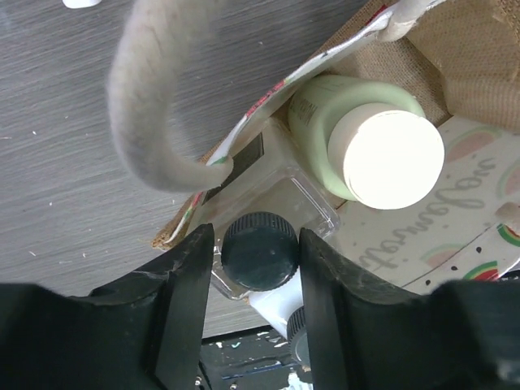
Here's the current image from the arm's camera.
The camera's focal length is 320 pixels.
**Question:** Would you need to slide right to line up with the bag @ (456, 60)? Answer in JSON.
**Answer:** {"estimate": true}

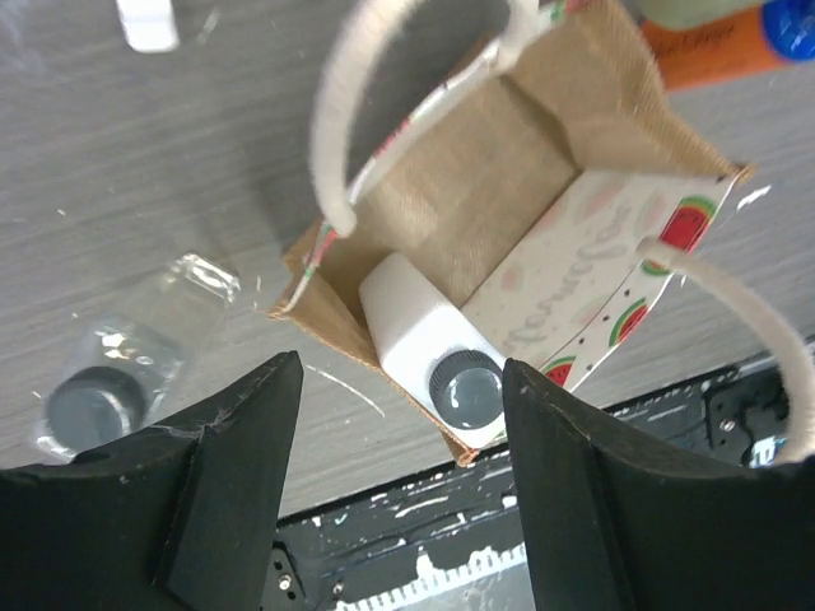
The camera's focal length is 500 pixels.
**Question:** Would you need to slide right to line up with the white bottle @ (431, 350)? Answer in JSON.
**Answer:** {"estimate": true}

